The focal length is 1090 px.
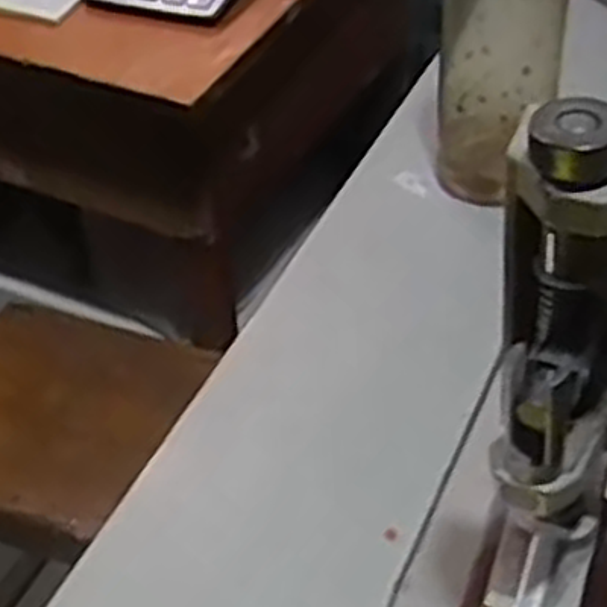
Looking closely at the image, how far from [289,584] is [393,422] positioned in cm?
10.4

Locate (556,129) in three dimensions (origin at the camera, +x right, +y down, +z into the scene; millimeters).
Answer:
(62, -43, 265)

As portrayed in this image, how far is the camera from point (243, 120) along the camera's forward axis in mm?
1429

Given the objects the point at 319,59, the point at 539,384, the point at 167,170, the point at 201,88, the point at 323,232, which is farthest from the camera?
the point at 319,59

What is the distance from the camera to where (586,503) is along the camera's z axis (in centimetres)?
36.5

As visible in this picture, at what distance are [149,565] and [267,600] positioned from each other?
5.7 cm

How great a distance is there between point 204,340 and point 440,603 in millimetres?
700

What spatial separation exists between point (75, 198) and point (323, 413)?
54.2cm

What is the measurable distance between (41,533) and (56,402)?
5.71 inches

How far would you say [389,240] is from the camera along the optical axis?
681 millimetres

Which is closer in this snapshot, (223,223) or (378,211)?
(378,211)

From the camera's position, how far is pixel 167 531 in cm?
51.8

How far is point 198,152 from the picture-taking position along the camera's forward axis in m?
0.87

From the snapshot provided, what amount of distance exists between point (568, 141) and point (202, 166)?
0.64m

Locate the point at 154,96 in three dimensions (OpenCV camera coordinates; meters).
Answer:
(-0.114, -0.158, 0.821)

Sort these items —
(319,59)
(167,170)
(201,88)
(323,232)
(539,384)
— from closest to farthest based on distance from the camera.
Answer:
(539,384) < (323,232) < (201,88) < (167,170) < (319,59)

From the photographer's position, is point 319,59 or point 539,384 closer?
point 539,384

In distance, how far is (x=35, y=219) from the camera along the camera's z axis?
1.28 m

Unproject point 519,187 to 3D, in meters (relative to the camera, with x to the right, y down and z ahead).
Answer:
(0.056, -0.030, 0.283)

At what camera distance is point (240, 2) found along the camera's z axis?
0.91 metres

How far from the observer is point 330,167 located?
144.2 centimetres

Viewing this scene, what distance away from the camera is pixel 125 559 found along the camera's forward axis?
0.51 metres
